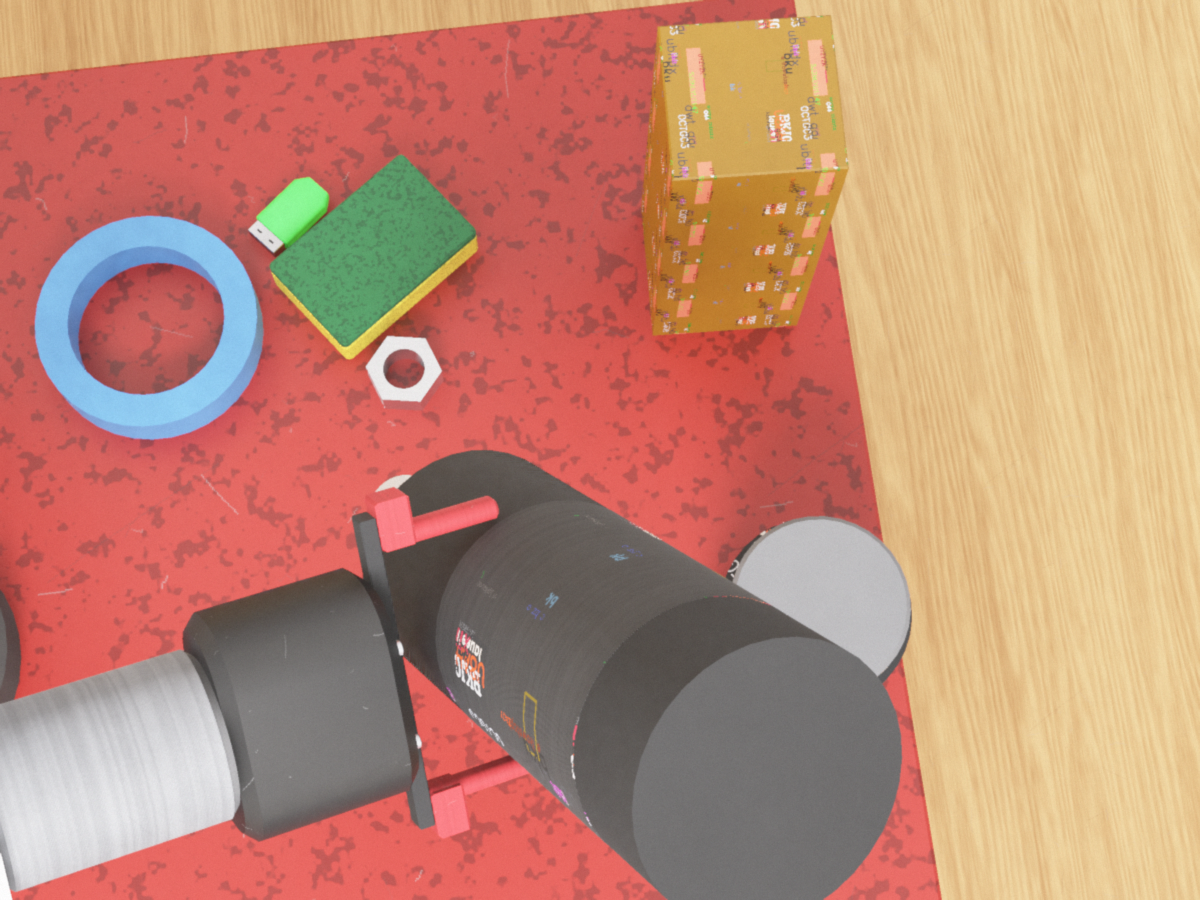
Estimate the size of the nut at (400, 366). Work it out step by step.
True size ≈ 4.0 cm
Edge pixels: (386, 338), (423, 408)
Size in the image = sqrt((423 - 386)^2 + (408 - 338)^2) = 79 px
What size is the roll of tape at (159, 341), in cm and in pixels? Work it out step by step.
True size ≈ 11.1 cm
Edge pixels: (88, 234), (212, 420)
Size in the image = sqrt((212 - 88)^2 + (420 - 234)^2) = 224 px
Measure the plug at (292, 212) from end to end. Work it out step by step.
True size ≈ 4.1 cm
Edge pixels: (261, 244), (319, 186)
Size in the image = sqrt((319 - 261)^2 + (244 - 186)^2) = 82 px
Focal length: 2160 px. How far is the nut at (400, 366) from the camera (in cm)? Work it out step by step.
Depth = focal length * true size / size in the image = 2160 * 4.0 / 79 = 109.4 cm
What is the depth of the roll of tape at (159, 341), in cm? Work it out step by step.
Depth = focal length * true size / size in the image = 2160 * 11.1 / 224 = 107.0 cm
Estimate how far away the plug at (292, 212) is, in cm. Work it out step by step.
Depth = focal length * true size / size in the image = 2160 * 4.1 / 82 = 108.0 cm
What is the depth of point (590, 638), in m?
0.645
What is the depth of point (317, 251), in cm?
105.7
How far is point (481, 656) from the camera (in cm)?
69.7
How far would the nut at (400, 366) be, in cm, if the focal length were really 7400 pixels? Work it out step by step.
Depth = focal length * true size / size in the image = 7400 * 4.0 / 79 = 374.7 cm
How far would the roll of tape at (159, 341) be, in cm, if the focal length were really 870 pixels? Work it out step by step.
Depth = focal length * true size / size in the image = 870 * 11.1 / 224 = 43.1 cm
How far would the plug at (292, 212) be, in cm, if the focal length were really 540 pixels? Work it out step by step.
Depth = focal length * true size / size in the image = 540 * 4.1 / 82 = 27.0 cm
